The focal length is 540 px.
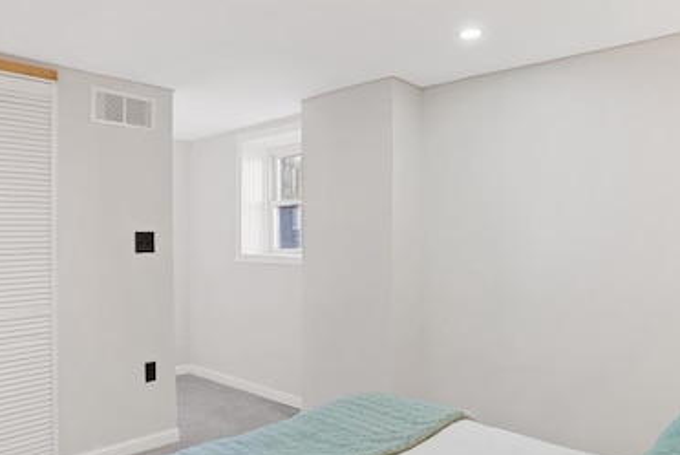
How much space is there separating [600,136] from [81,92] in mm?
2964

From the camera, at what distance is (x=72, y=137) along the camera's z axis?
10.5 feet

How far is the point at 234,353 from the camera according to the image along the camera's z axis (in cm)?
497

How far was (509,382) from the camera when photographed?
10.6ft

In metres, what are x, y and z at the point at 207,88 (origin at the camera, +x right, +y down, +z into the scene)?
(-0.90, -0.92, 3.68)

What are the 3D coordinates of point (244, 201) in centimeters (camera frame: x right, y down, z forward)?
(-89, -22, 499)

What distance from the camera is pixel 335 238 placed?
3.73 metres

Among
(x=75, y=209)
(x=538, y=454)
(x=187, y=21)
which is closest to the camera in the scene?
(x=538, y=454)

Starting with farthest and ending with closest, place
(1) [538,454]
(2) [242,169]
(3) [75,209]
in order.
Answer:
(2) [242,169]
(3) [75,209]
(1) [538,454]

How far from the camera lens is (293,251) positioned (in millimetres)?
4836

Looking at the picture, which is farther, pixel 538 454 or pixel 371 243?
pixel 371 243

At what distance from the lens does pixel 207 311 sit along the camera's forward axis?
529 centimetres

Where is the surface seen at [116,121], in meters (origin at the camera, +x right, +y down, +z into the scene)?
(-1.42, -0.66, 3.42)

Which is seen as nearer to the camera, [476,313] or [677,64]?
[677,64]

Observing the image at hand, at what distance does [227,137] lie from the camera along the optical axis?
5147mm

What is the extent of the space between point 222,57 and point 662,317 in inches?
105

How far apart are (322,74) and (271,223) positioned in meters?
1.88

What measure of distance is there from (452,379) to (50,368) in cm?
245

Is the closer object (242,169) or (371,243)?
(371,243)

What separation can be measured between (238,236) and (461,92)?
94.9 inches

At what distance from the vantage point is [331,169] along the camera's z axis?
3787 millimetres

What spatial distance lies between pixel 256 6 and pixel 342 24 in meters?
0.44

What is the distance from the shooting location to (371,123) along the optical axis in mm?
3591
